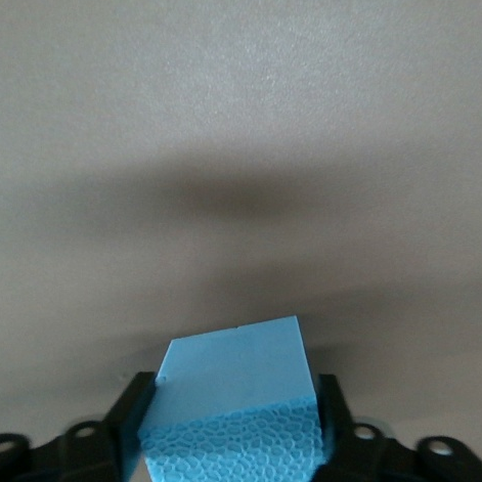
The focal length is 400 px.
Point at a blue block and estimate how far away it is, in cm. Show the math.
Pixel: (231, 415)
Endpoints: (144, 421), (314, 396)
Size in pixels = √((314 − 144)² + (421 − 396)²) = 172 px
Physical size ≈ 5.6 cm
Depth = focal length × physical size ÷ size in pixels = 400 × 5.6 ÷ 172 = 13.0 cm
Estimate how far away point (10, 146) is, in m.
0.159
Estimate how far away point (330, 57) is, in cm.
15.4
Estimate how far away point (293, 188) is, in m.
0.168
